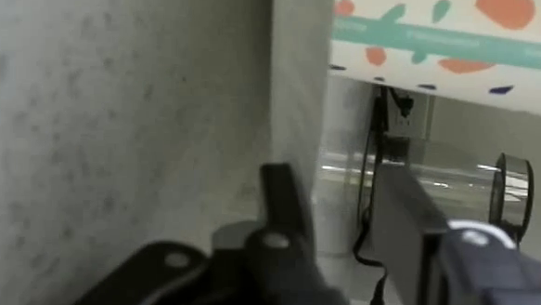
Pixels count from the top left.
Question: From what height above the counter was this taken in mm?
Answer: 51

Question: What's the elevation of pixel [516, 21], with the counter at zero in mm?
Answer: 77

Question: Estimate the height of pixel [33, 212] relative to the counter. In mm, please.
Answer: 0

